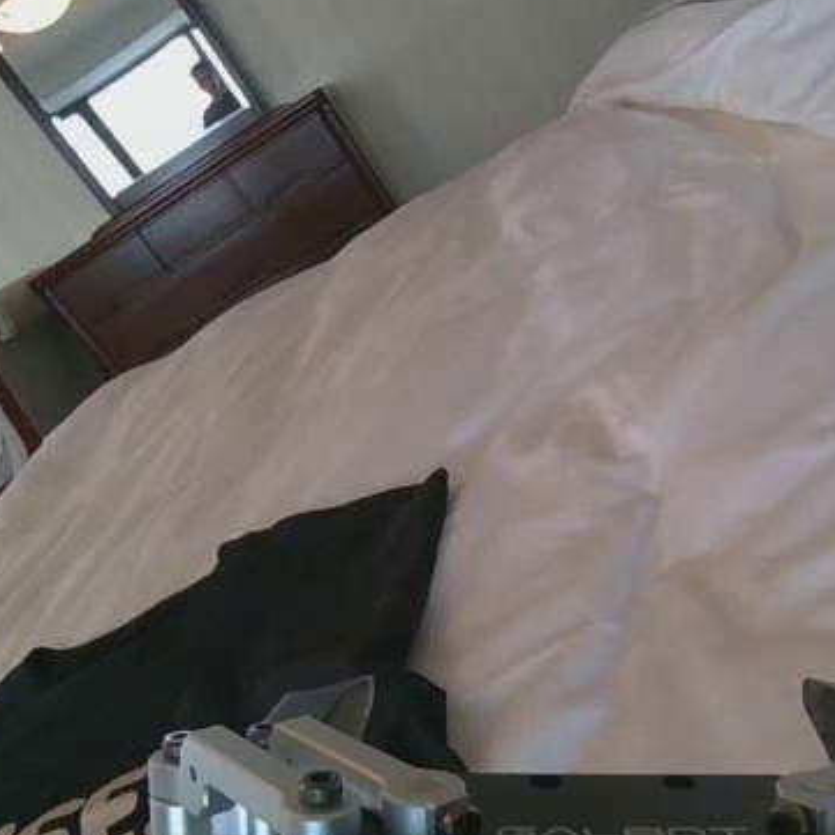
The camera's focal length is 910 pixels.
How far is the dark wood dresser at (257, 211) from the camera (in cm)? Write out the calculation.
Physical size: about 113.5 cm
Edge pixels: (76, 330), (355, 148)
Apparent size = sqrt((355 - 76)^2 + (330 - 148)^2) = 333 px
Depth = focal length * physical size / apparent size = 910 * 113.5 / 333 = 310.2 cm
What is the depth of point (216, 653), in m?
0.527
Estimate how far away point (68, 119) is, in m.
3.183
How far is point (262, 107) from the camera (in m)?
3.278
